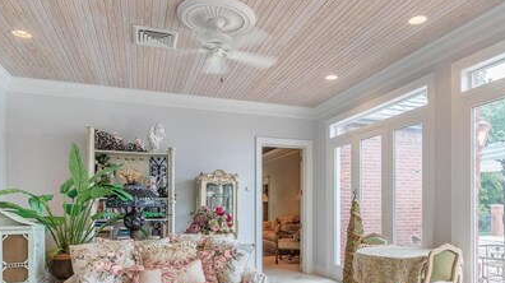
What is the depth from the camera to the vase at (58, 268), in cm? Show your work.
Opposite edges: (60, 253), (60, 281)
Real size across the view ≈ 28.9 cm
Size in pixels = 281 − 253 = 28 px
Focal length ≈ 390 px
Depth = focal length × real size / size in pixels = 390 × 28.9 / 28 = 402.5 cm
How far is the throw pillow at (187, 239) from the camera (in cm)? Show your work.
Opposite edges: (170, 238), (205, 240)
Real size across the view ≈ 37.1 cm
Size in pixels = √((205 − 170)² + (240 − 238)²) = 35 px
Depth = focal length × real size / size in pixels = 390 × 37.1 / 35 = 413.4 cm
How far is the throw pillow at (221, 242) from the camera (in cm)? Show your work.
Opposite edges: (201, 242), (237, 240)
Real size across the view ≈ 37.6 cm
Size in pixels = √((237 − 201)² + (242 − 240)²) = 36 px
Depth = focal length × real size / size in pixels = 390 × 37.6 / 36 = 407.3 cm
